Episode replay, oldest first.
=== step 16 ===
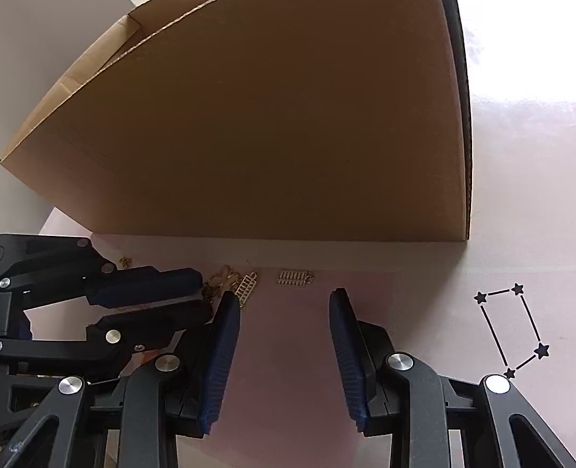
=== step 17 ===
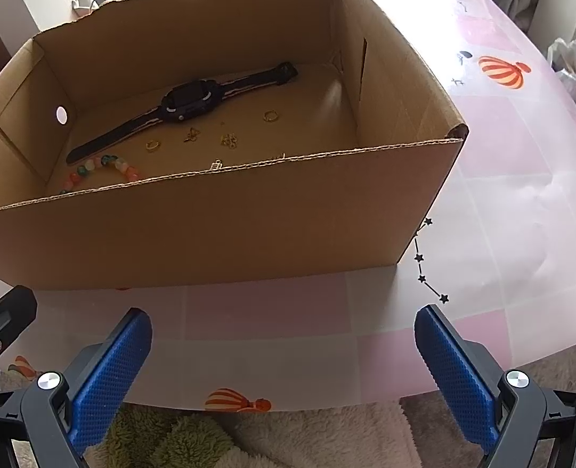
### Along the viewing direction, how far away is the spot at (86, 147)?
I'd say 28.0 cm.

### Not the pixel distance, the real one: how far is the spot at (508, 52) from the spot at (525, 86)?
I get 7.5 cm.

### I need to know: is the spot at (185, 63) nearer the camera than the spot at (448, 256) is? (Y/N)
N

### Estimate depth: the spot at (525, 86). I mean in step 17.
Looks like 27.0 cm.

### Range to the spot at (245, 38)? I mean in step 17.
27.9 cm, roughly.

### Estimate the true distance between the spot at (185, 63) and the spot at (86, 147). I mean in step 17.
Just about 13.4 cm.

